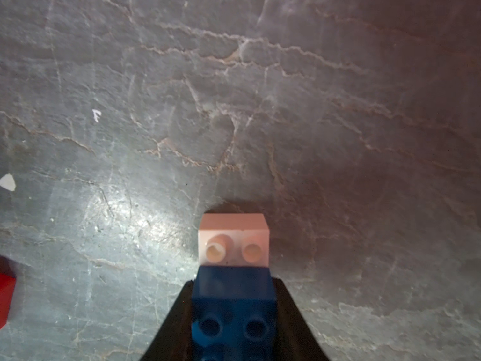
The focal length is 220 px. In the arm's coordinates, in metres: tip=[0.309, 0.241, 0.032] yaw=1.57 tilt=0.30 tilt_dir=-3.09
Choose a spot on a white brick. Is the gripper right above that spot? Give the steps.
White brick: pixel (233, 237)
Going straight down, the gripper lands at: (229, 295)
Offset right in the image ~ 0.002 m
Offset up in the image ~ 0.023 m
Image right, in the arm's axes = (cos(yaw), sin(yaw)) = (cos(1.57), sin(1.57)) = (0.001, 1.000)
Image up, in the arm's axes = (-sin(yaw), cos(yaw)) = (-1.000, 0.001)
Move = offset right * image right + offset up * image up = 0.002 * (0.001, 1.000) + 0.023 * (-1.000, 0.001) = (-0.023, 0.002) m
Target = tip + move = (0.309, 0.241) + (-0.023, 0.002) = (0.286, 0.243) m
Length of the move = sqrt((-0.023)**2 + 0.002**2) = 0.023 m
Lined up (within 0.02 m)? 0.023 >= 0.02, so no
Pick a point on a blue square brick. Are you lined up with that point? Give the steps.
Blue square brick: pixel (233, 309)
Going straight down, the gripper lands at: (229, 295)
Offset right in the image ~ 0.002 m
Offset up in the image ~ 0.006 m (as if seen from straight overhead; perspective puts the point's pixel below the landing spot)
Image right, in the arm's axes = (cos(yaw), sin(yaw)) = (cos(1.57), sin(1.57)) = (0.001, 1.000)
Image up, in the arm's axes = (-sin(yaw), cos(yaw)) = (-1.000, 0.001)
Move = offset right * image right + offset up * image up = 0.002 * (0.001, 1.000) + 0.006 * (-1.000, 0.001) = (-0.006, 0.002) m
Target = tip + move = (0.309, 0.241) + (-0.006, 0.002) = (0.303, 0.243) m
Length of the move = sqrt((-0.006)**2 + 0.002**2) = 0.006 m
Lined up (within 0.02 m)? 0.006 < 0.02, so yes
